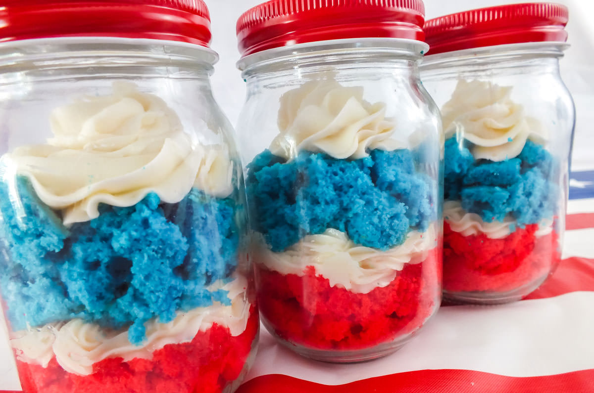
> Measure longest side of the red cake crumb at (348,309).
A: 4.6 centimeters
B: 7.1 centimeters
B
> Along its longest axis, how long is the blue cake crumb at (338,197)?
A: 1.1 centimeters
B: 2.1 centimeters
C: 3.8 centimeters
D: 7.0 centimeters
D
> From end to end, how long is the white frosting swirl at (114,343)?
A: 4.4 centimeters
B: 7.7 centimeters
B
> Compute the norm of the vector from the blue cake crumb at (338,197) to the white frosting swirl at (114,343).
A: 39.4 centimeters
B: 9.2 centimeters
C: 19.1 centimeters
B
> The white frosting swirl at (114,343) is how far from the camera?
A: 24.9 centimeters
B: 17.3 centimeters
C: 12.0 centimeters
B
